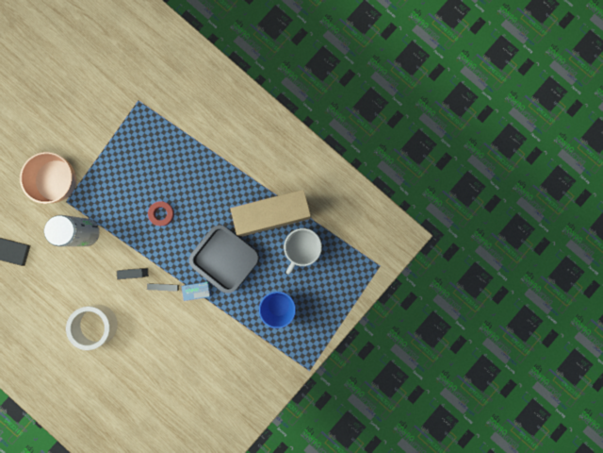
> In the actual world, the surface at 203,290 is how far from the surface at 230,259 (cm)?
9
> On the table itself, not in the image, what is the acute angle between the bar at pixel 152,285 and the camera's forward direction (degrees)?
89
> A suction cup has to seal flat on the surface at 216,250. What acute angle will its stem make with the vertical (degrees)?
0
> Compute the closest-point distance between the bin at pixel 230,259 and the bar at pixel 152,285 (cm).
6
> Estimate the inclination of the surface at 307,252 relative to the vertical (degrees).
90
